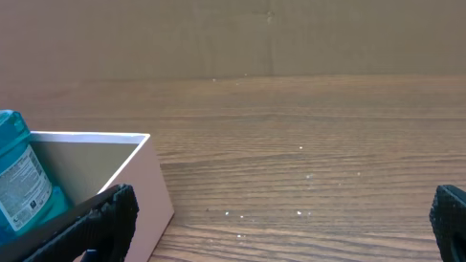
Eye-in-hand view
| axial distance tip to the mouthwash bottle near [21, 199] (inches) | 5 |
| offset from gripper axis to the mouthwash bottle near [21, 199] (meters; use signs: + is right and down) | -0.23, 0.14 |
